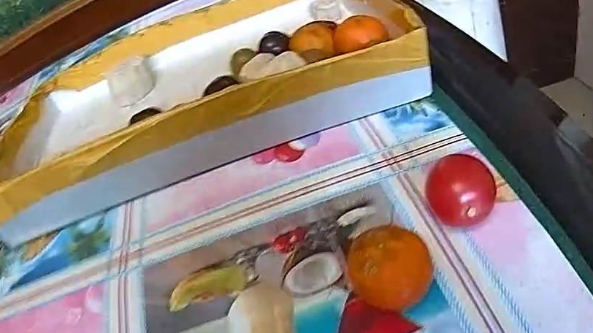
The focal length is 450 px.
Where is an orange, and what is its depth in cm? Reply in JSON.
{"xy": [391, 268], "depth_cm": 15.0}
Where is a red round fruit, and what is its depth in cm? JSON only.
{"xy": [460, 185], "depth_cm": 16.5}
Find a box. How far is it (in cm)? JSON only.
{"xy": [70, 156], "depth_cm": 22.0}
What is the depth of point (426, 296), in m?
0.164
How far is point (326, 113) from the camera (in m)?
0.241
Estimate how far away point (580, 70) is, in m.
1.291
